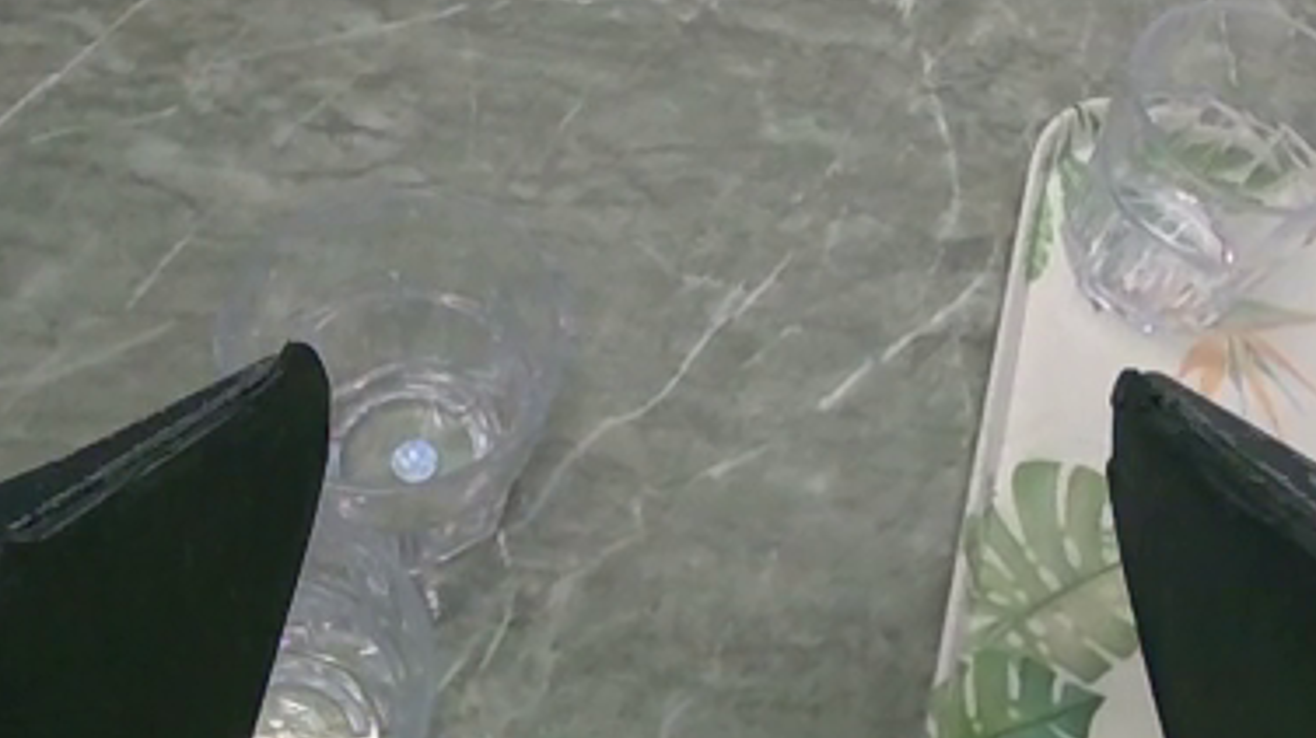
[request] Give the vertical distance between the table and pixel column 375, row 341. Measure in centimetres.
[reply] 0.0 centimeters
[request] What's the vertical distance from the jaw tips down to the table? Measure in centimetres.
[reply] 26.3 centimeters
